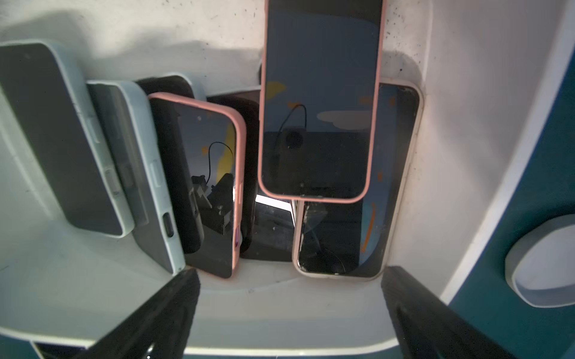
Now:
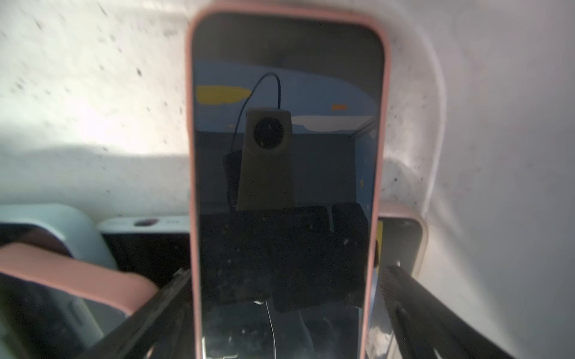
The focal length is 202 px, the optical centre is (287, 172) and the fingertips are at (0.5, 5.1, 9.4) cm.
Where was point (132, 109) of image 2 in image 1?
[226, 15]
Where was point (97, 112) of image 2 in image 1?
[206, 17]
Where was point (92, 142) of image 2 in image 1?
[201, 39]
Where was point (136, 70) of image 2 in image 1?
out of view
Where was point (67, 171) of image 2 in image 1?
[184, 59]
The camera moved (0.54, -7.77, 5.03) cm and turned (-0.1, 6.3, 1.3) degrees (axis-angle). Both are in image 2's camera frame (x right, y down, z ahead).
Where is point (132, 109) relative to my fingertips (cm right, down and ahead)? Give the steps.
In image 1: (226, 15)
Lens distortion: small, but non-square pixels can throw off triangulation
Depth ≈ 8.6 cm
Right of the camera ≈ -6.6 cm
Down from the camera ≈ -2.5 cm
Offset = (right, down, depth) - fingertips = (-6.6, -2.5, 8.6) - (0.5, 5.1, 9.4) = (-7.1, -7.6, -0.8) cm
Between the fingers? no
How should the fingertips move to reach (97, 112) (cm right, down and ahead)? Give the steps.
In image 1: (206, 17)
Lens distortion: small, but non-square pixels can throw off triangulation
Depth ≈ 8.5 cm
Right of the camera = (x - centre x) × depth / focal length = (97 - 287) × 8.5 / 202 = -8.0 cm
Down from the camera = (y - centre y) × depth / focal length = (112 - 172) × 8.5 / 202 = -2.5 cm
Offset = (right, down, depth) - fingertips = (-8.0, -2.5, 8.5) - (0.5, 5.1, 9.4) = (-8.5, -7.6, -0.9) cm
Between the fingers? no
